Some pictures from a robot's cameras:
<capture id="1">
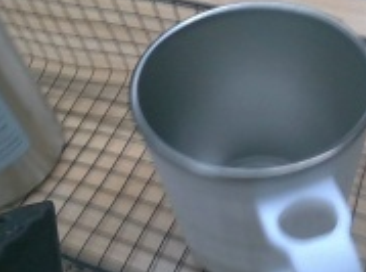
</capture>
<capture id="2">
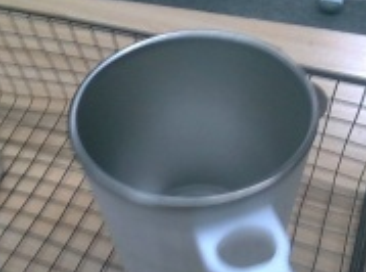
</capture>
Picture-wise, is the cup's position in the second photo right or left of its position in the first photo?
left

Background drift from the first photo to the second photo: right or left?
left

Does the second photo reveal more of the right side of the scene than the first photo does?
yes

